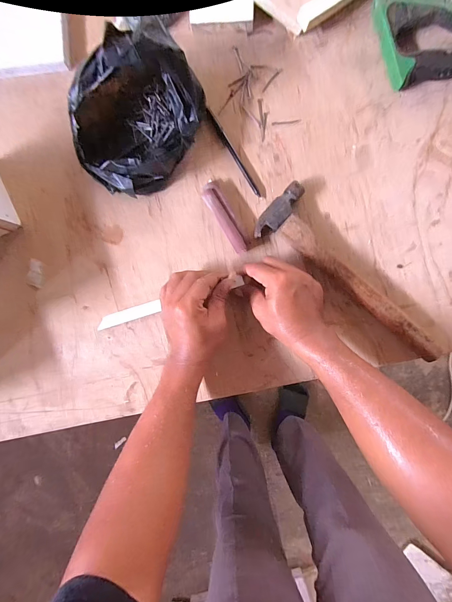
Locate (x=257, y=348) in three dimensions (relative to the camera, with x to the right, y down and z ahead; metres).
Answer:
(0.047, 0.070, 0.443)

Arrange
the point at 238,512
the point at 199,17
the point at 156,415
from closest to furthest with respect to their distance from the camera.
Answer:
the point at 156,415
the point at 199,17
the point at 238,512

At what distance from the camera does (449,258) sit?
42.0 centimetres

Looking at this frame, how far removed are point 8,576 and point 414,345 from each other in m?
1.715

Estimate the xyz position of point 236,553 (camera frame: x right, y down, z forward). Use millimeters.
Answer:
(21, 491, 583)

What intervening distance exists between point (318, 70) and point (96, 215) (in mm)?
383

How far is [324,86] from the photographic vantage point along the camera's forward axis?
42.7cm

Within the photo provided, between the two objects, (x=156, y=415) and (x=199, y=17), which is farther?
(x=199, y=17)

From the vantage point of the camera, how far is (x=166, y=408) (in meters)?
0.355

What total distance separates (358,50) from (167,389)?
1.739ft

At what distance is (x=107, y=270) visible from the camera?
1.482 feet

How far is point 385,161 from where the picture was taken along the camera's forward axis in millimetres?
424

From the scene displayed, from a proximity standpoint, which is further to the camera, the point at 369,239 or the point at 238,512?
the point at 238,512

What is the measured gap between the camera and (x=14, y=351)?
46.2 centimetres

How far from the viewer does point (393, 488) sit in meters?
0.304

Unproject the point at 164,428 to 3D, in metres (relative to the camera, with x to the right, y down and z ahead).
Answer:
(-0.071, 0.147, 0.347)

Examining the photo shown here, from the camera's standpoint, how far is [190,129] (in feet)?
1.343

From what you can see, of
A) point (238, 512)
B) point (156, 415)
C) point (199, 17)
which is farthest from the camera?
point (238, 512)

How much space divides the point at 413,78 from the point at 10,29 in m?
0.569

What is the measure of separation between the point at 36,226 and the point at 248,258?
0.326 metres

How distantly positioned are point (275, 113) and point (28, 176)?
0.379m

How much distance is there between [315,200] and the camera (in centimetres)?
43.3

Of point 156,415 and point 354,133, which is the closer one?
point 156,415
